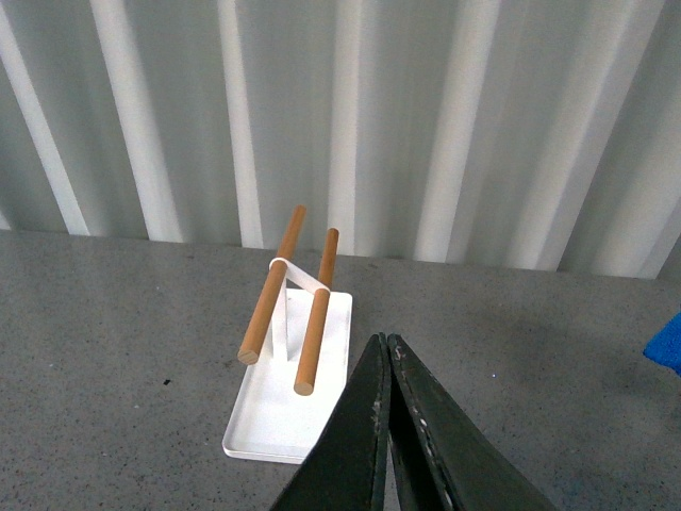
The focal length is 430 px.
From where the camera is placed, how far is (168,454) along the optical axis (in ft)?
1.229

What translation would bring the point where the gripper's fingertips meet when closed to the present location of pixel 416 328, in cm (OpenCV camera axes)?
(8.7, 6.3, 43.6)

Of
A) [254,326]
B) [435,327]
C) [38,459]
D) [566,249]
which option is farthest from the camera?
[566,249]

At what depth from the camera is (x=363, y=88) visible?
1.750ft

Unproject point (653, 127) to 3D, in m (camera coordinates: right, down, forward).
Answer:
(0.421, -0.181, 0.565)

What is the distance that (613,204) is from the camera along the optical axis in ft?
2.095

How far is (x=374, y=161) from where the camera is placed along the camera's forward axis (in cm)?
59.8

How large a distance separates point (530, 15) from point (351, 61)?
218 mm

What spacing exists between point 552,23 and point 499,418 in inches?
18.24

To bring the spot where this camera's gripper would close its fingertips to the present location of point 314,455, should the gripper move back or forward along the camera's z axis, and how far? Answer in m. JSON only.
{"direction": "back", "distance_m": 0.039}

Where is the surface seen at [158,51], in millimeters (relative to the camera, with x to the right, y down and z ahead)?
(-235, -271, 543)

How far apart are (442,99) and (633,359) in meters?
0.402

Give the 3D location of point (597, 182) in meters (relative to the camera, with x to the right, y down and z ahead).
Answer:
(0.377, -0.116, 0.617)

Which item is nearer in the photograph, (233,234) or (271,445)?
(271,445)

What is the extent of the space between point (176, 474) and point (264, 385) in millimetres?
115

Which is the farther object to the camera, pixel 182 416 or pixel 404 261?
pixel 404 261

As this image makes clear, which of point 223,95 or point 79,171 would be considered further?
point 79,171

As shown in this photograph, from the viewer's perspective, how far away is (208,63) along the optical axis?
568 millimetres

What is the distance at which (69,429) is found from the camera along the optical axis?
1.285 feet

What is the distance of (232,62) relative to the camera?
0.522 metres

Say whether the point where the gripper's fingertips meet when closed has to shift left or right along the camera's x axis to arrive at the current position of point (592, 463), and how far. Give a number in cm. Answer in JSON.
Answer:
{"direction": "right", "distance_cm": 22.5}

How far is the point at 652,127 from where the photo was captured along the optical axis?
1.857 feet

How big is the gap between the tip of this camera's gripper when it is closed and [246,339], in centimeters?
22.0

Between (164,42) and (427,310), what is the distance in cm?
49.0

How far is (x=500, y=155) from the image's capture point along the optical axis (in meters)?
0.605

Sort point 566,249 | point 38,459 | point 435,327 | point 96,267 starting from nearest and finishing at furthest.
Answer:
point 38,459 < point 435,327 < point 96,267 < point 566,249

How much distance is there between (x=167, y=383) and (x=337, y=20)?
18.12 inches
